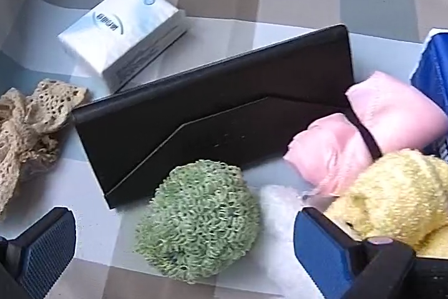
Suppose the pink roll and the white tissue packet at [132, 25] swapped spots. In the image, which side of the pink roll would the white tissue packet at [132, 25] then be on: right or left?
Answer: Right
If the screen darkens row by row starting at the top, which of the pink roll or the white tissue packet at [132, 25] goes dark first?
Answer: The white tissue packet
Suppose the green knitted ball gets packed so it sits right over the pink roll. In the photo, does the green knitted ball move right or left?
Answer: Right
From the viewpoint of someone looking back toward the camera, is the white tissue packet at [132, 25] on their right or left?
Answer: Right
